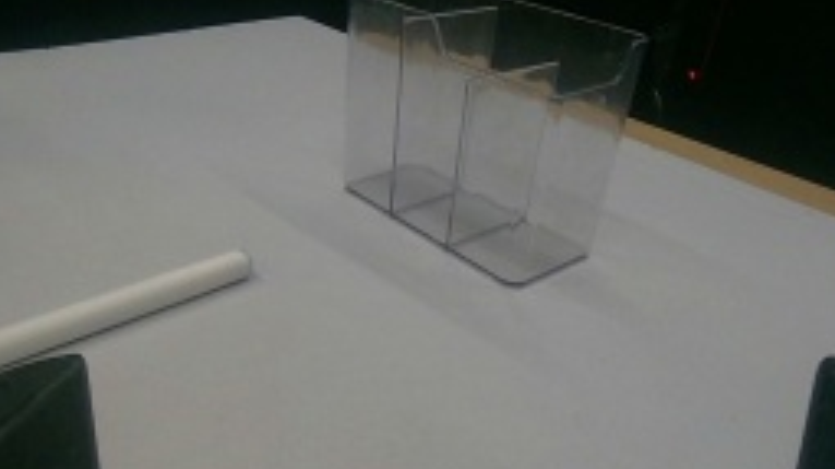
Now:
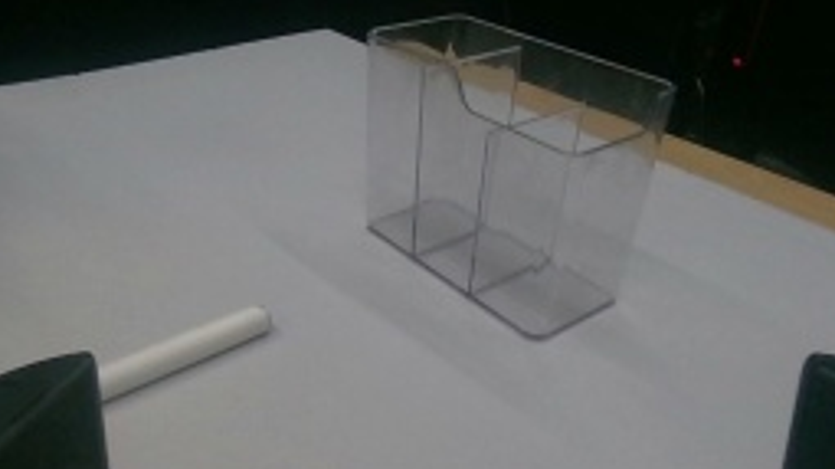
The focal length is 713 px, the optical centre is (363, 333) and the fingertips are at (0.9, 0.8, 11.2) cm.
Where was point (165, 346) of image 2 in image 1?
[143, 285]
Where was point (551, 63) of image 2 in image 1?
[526, 23]
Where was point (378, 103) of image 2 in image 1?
[357, 60]
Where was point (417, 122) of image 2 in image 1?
[396, 77]
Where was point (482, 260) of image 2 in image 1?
[459, 217]
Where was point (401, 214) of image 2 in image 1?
[378, 177]
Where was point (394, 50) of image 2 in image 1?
[373, 7]
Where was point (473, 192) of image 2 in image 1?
[452, 143]
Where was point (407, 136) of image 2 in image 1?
[386, 92]
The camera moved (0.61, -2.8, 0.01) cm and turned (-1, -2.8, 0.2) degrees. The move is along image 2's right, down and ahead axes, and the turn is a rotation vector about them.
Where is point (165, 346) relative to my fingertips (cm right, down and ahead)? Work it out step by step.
Same point in image 1: (143, 285)
Lens distortion: small
Without the rotation = (143, 285) rotated by (1, 2.8, -0.2) degrees = (180, 274)
Disparity in y = 274 - 346 = -72 px
Pixels from centre = 274 - 333 = -59 px
Depth = (focal length * move down - pixels from centre * move ahead) / disparity = (713 * (-2.8) - (-59) * 0.01) / (-72) = (-1996.4 - (-0.59)) / (-72) = -1995.81 / (-72) = 27.7 cm
Right of the camera = (x - centre x) * depth / focal length = (165 - 363) * 27.7 / 713 = -7.7 cm
Down from the camera = (y - centre y) * depth / focal length = (346 - 333) * 27.7 / 713 = 0.5 cm
Offset = (right, down, depth) - fingertips = (-7.7, 0.5, 27.7) - (0.9, 0.8, 11.2) = (-8.6, -0.3, 16.5) cm
Between the fingers? no
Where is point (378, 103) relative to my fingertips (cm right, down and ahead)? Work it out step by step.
Same point in image 1: (357, 60)
Lens distortion: small
Without the rotation = (357, 60) rotated by (1, 2.8, -0.2) degrees = (391, 45)
Disparity in y = 45 - 103 = -58 px
Pixels from centre = 45 - 333 = -288 px
Depth = (focal length * move down - pixels from centre * move ahead) / disparity = (713 * (-2.8) - (-288) * 0.01) / (-58) = (-1996.4 - (-2.88)) / (-58) = -1993.52 / (-58) = 34.4 cm
Right of the camera = (x - centre x) * depth / focal length = (378 - 363) * 34.4 / 713 = 0.7 cm
Down from the camera = (y - centre y) * depth / focal length = (103 - 333) * 34.4 / 713 = -11.1 cm
Offset = (right, down, depth) - fingertips = (0.7, -11.1, 34.4) - (0.9, 0.8, 11.2) = (-0.2, -11.9, 23.2) cm
Between the fingers? no
